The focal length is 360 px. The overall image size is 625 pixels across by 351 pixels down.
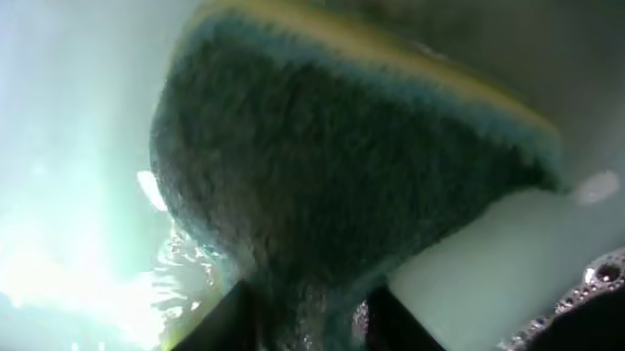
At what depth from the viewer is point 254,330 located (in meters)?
0.086

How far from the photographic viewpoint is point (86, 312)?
0.123 meters

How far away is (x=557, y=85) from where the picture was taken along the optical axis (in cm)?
7.8

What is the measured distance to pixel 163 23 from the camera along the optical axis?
0.248 ft

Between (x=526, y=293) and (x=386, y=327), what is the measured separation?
64mm

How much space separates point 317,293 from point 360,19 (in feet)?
0.192

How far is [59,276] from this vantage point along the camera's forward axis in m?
0.115

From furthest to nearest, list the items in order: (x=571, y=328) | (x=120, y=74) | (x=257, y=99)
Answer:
(x=571, y=328)
(x=120, y=74)
(x=257, y=99)

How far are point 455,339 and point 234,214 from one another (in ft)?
0.301

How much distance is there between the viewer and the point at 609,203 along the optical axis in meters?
0.091

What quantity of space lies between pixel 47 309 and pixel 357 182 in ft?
0.408

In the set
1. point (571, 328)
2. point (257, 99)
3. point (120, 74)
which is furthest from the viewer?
point (571, 328)

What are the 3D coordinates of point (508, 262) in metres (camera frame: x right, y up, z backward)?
(0.056, -0.025, -0.102)

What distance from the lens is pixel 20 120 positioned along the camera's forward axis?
0.088 meters

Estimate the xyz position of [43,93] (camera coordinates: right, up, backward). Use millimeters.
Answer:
(-65, 20, -85)

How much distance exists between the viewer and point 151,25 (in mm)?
76

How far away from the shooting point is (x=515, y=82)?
0.255 ft

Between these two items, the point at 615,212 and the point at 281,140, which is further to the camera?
the point at 615,212

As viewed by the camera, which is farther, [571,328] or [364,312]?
[571,328]

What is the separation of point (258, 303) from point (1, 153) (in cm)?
7.9

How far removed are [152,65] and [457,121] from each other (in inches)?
2.59

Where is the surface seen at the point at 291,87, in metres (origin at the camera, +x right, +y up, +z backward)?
(-0.004, 0.015, -0.060)

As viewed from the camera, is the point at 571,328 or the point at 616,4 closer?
the point at 616,4
